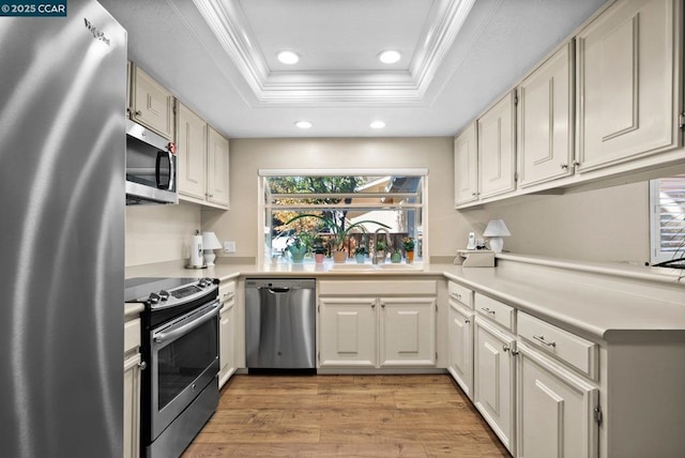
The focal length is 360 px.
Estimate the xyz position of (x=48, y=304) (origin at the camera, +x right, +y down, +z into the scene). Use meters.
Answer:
(-0.62, 0.16, 0.76)

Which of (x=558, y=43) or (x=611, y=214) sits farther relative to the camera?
(x=611, y=214)

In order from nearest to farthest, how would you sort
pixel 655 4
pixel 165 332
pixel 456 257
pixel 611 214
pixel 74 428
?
pixel 74 428, pixel 655 4, pixel 165 332, pixel 611 214, pixel 456 257

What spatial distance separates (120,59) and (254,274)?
2.13 metres

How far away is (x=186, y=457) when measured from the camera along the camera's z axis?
192 cm

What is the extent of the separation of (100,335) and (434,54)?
6.86 feet

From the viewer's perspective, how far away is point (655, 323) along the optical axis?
1180mm

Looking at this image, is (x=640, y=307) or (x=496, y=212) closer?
(x=640, y=307)

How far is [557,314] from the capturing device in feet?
4.45

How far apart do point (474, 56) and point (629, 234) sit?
2.00m

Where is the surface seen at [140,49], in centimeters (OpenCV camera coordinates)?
(-105, -93, 187)

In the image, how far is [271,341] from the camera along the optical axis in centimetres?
297

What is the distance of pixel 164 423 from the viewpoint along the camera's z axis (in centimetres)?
173

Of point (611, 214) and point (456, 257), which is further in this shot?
point (456, 257)

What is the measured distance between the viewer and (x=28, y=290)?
0.71 m

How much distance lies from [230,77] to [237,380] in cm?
228

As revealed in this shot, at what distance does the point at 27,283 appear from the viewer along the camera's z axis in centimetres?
71

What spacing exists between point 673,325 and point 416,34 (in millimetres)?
1827

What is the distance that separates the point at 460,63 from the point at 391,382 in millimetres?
2331

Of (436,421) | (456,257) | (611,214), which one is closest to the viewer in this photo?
(436,421)

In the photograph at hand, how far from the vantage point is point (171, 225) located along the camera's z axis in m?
3.03

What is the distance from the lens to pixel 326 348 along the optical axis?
297 centimetres

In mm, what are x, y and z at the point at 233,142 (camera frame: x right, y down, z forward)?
(-1086, -861, 3580)
